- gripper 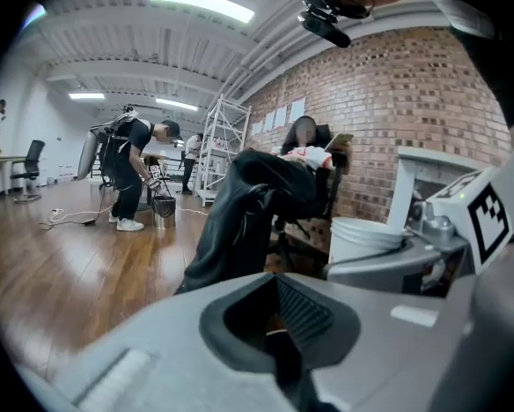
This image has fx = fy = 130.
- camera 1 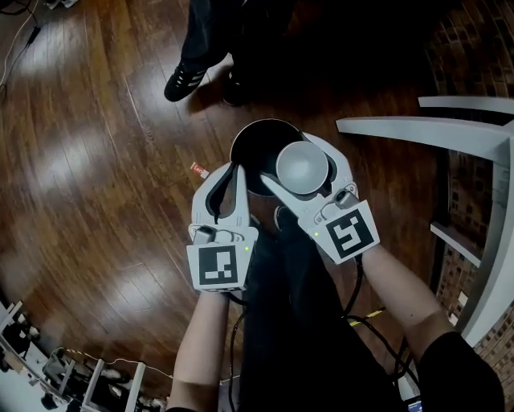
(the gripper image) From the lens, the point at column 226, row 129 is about 7.1 feet away.
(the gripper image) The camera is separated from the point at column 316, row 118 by 3.4 feet.
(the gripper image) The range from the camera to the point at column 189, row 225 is 4.4 feet.
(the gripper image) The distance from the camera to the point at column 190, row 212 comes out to 5.8 feet.
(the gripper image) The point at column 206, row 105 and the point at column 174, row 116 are 4.2 feet apart.
